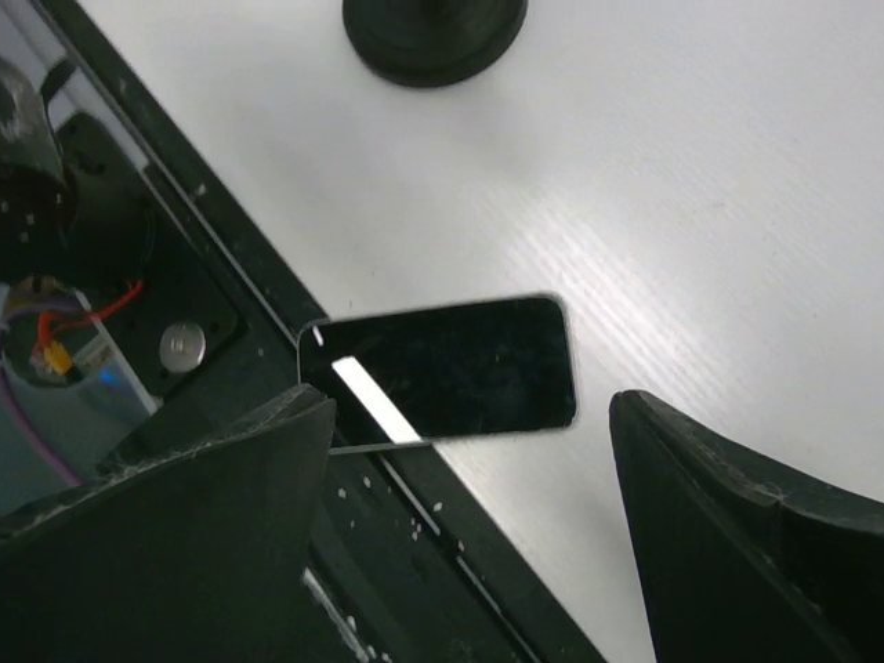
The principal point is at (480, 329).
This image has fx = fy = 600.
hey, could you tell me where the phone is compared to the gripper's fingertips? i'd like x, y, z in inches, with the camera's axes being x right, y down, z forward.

-0.5, 0.2, 6.4

